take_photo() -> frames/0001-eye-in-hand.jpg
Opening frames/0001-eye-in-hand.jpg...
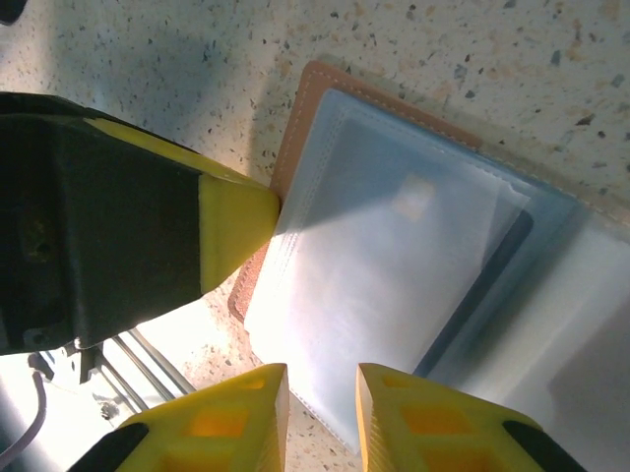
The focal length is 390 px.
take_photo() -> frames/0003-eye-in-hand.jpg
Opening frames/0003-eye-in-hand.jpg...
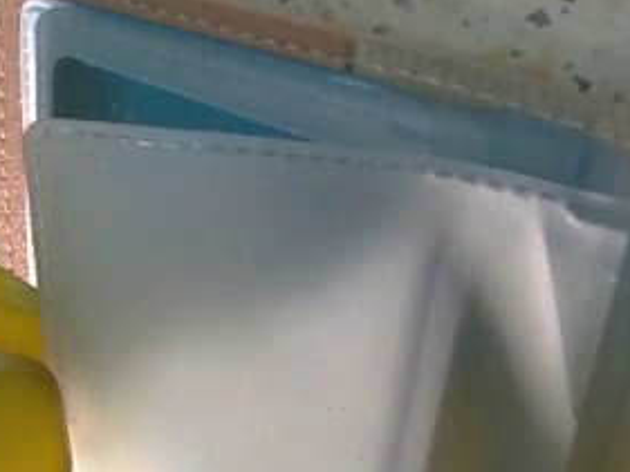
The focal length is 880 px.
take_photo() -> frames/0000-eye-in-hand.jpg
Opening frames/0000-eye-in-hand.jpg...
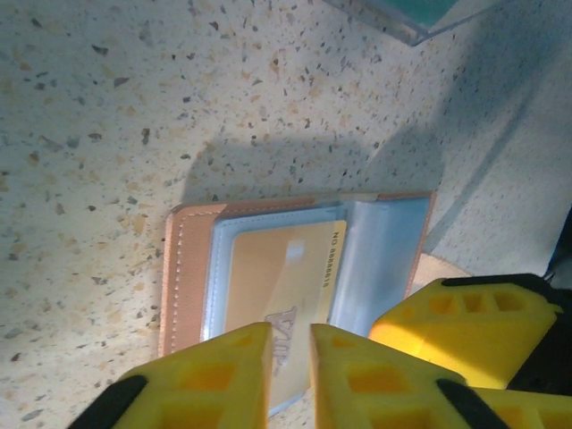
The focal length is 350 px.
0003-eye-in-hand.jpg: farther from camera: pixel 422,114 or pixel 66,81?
Pixel 66,81.
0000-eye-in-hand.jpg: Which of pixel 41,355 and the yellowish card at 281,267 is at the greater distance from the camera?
The yellowish card at 281,267.
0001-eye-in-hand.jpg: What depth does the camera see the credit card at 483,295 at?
~0.094 m.
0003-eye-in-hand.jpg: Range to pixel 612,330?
~0.075 m.
